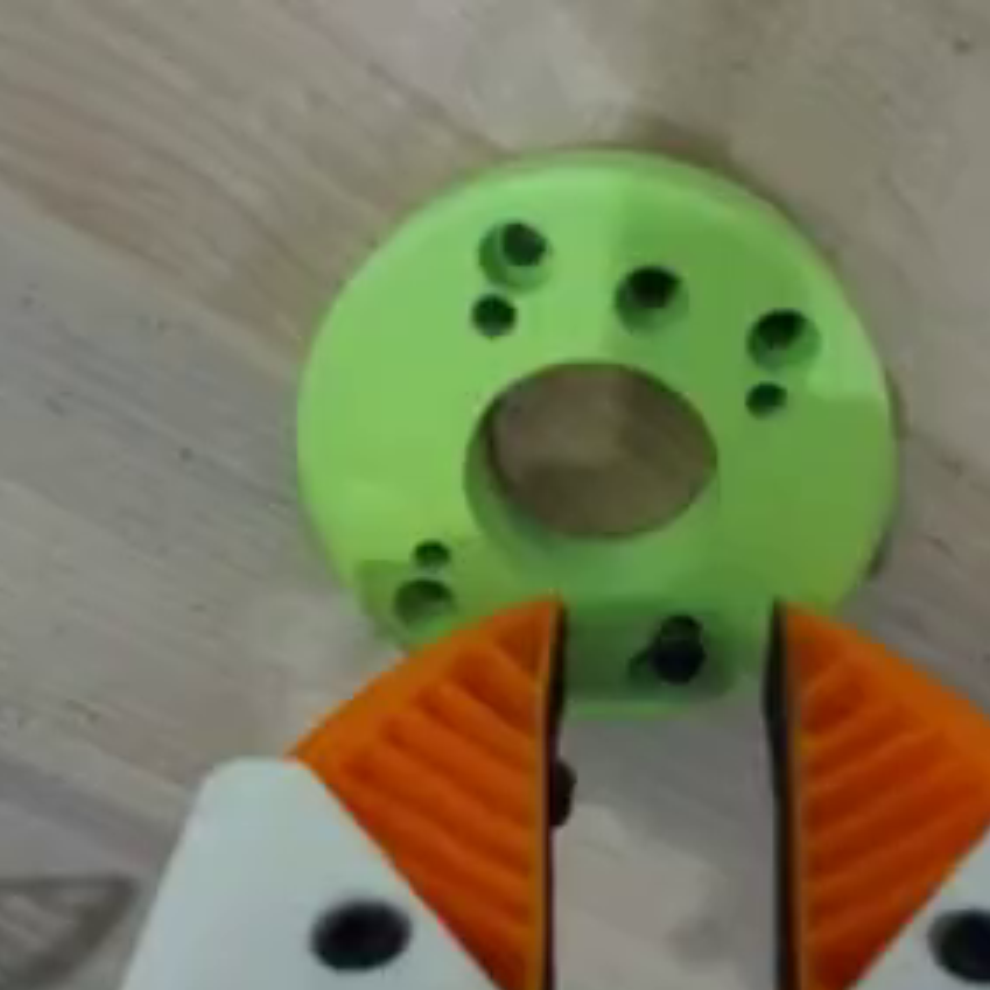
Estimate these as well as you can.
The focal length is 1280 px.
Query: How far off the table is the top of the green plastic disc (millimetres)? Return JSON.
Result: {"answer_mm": 22}
